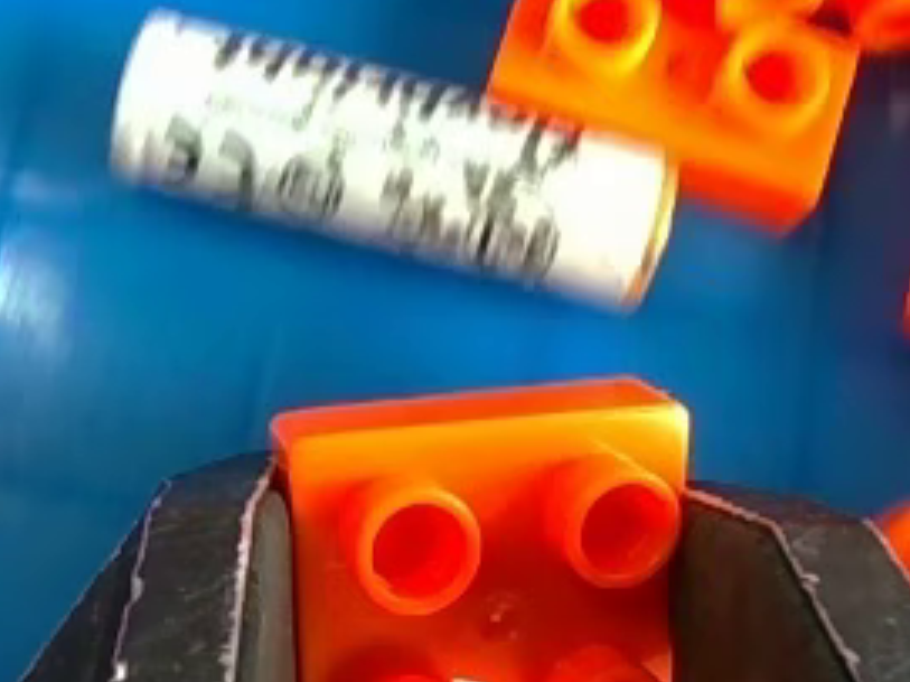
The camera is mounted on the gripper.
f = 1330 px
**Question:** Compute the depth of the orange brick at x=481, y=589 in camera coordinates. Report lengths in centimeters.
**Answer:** 10.5 cm

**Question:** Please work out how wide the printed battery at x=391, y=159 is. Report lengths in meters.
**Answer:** 0.014 m

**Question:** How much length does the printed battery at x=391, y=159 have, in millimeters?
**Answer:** 46 mm

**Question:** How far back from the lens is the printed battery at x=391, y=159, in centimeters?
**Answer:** 10.6 cm

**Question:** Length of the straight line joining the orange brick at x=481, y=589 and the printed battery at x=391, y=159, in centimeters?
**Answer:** 3.5 cm

